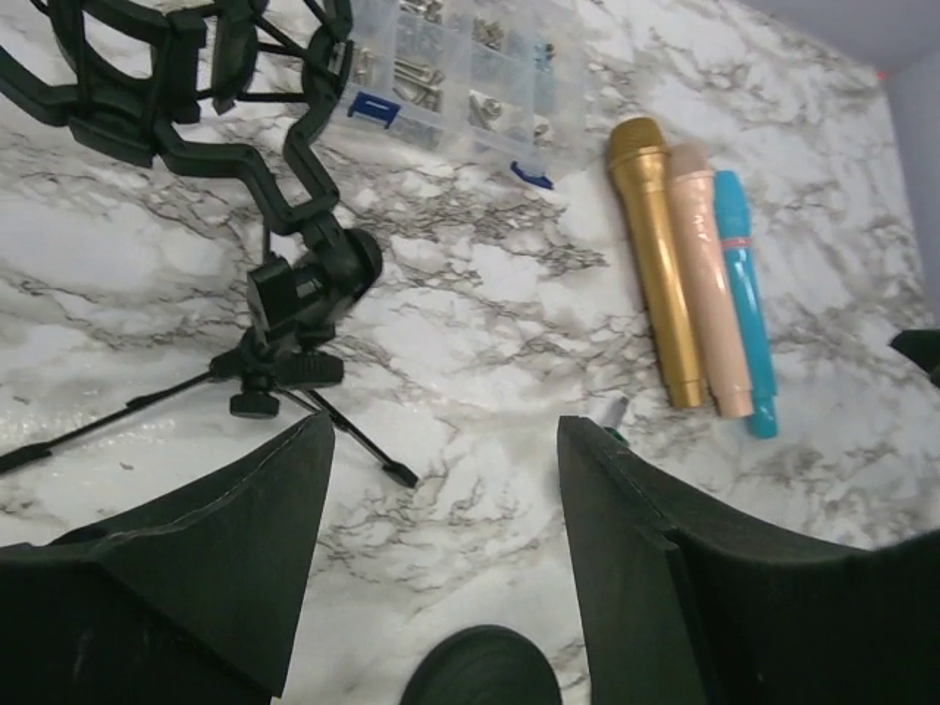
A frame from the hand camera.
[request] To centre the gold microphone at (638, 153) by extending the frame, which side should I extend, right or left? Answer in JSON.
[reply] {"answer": "right"}
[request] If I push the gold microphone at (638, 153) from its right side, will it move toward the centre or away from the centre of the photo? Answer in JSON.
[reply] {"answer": "toward the centre"}
